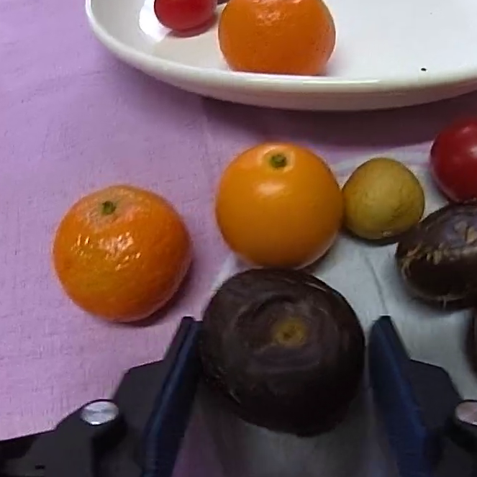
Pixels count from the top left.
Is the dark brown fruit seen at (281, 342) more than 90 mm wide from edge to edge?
No
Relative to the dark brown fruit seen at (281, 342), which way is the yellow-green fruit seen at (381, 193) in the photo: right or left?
Right
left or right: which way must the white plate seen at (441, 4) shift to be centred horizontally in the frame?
Left
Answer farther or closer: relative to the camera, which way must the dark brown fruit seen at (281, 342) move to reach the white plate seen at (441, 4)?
Farther
